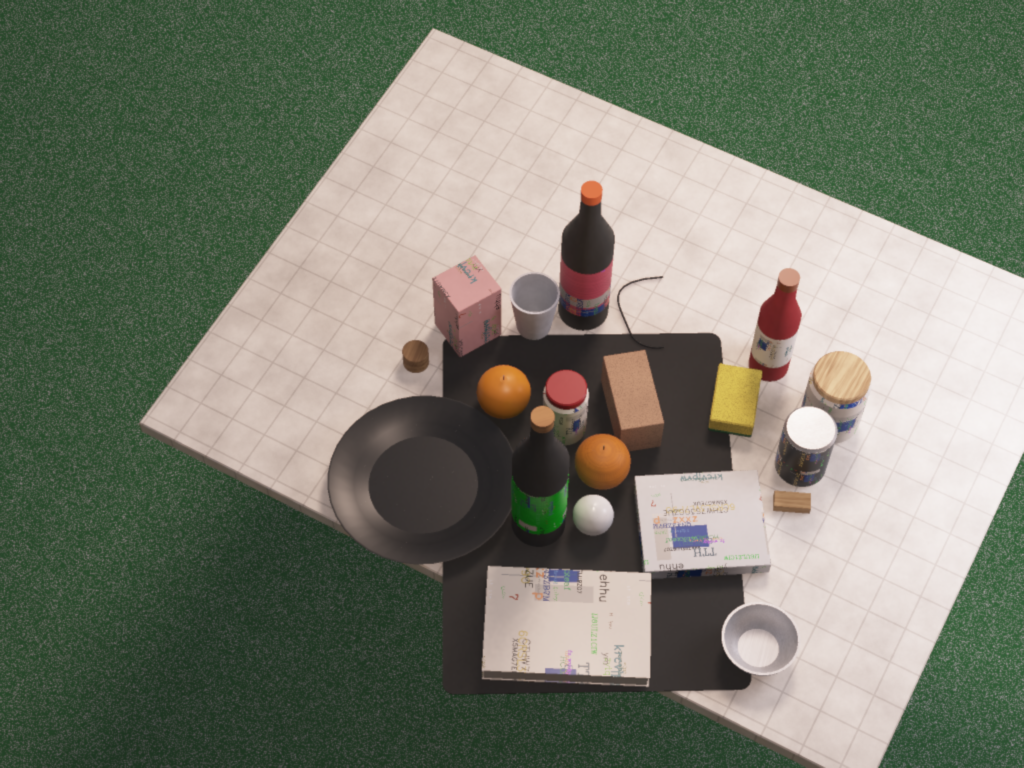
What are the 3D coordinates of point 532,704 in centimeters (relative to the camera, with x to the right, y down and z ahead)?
(3.6, 56.3, 327.2)

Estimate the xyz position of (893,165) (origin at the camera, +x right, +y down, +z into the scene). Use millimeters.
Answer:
(795, -455, 3881)

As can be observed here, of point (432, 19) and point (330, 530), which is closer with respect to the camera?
point (330, 530)

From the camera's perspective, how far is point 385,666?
3.307m

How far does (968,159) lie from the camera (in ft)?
12.761

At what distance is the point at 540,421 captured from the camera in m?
2.351

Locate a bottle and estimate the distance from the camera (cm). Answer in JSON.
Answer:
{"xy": [777, 328], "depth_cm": 261.5}

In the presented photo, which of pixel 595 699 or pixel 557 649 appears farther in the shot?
pixel 595 699

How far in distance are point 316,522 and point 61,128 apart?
3.582ft

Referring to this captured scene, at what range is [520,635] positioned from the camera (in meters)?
2.493

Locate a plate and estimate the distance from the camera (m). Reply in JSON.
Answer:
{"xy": [421, 479], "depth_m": 2.643}

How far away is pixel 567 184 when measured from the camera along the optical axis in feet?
9.573

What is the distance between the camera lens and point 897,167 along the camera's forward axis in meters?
3.878

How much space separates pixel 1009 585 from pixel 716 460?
3.235 ft

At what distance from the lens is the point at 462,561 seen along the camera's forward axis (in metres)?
2.583

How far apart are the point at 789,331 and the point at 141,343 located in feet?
4.977

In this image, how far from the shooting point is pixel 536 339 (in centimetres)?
276.8

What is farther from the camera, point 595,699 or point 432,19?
point 432,19

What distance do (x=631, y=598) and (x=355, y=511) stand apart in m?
0.406
